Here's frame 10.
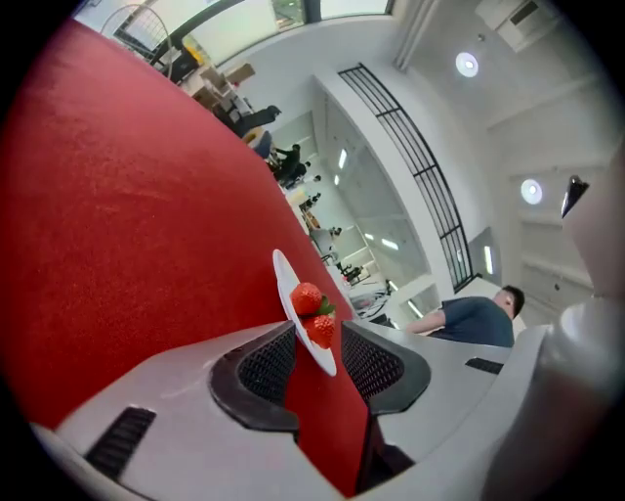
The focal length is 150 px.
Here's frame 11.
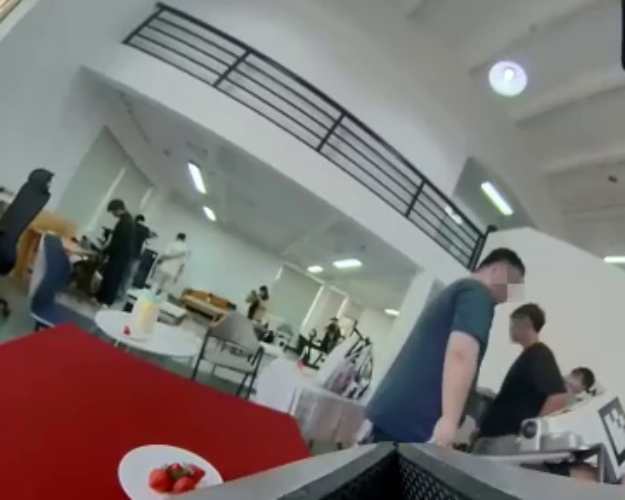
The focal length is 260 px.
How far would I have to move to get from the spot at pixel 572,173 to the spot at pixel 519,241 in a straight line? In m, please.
2.70 metres
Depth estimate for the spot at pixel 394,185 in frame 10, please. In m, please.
2.50 metres
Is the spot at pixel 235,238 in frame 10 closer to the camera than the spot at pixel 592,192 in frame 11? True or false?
True
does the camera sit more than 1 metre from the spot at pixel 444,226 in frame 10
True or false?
True
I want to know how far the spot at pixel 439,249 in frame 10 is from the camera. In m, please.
2.63 metres
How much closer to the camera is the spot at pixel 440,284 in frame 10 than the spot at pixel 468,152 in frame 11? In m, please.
1.46 metres
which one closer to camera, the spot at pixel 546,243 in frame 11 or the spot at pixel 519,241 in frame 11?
The spot at pixel 546,243 in frame 11
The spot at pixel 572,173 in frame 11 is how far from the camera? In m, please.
3.72 metres
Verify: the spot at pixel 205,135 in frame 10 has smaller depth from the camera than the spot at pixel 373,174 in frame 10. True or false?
True
